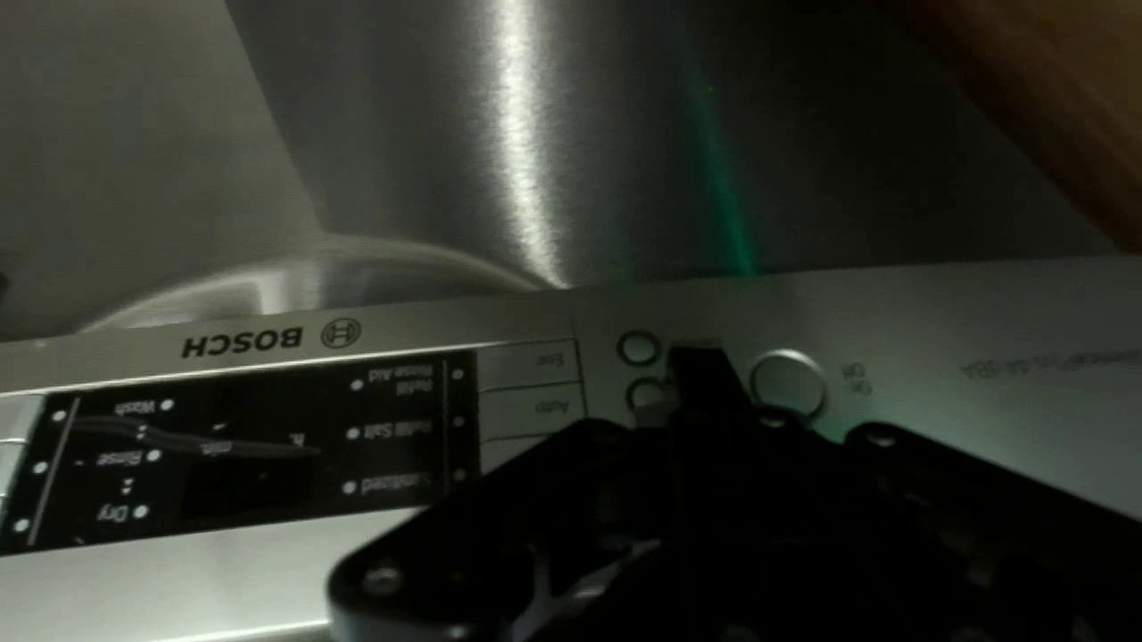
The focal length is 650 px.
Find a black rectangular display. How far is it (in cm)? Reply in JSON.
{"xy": [227, 451], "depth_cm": 17.6}
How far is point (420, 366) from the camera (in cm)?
19.0
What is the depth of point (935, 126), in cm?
30.1
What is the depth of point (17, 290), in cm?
23.5
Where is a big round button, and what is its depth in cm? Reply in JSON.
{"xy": [787, 384], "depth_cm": 18.9}
